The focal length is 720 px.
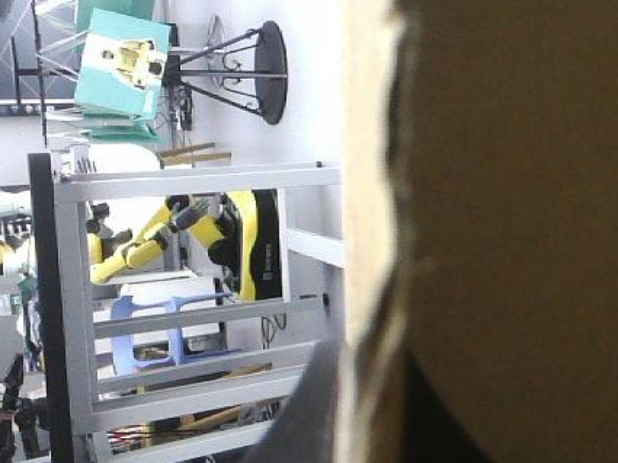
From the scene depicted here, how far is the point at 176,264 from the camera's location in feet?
12.069

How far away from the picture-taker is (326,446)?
84mm

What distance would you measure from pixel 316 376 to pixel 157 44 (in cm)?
312.4

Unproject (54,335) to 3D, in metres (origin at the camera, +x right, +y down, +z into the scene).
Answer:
(-0.576, 0.235, 1.700)

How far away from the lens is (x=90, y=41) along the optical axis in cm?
298.2

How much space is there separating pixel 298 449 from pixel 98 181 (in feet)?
5.894

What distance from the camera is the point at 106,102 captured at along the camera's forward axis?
3033mm

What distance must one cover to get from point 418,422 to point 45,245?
5.495ft

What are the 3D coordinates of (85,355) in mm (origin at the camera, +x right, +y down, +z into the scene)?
(-543, 302, 1817)

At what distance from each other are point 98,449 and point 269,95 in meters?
1.762

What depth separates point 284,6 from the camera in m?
3.003

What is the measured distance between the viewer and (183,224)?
3.277 metres

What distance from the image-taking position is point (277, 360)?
10.817 feet

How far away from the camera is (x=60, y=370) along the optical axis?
5.644ft

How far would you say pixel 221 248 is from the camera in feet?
11.053

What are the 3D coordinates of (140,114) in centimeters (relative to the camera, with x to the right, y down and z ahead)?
(-70.8, -49.6, 307.6)
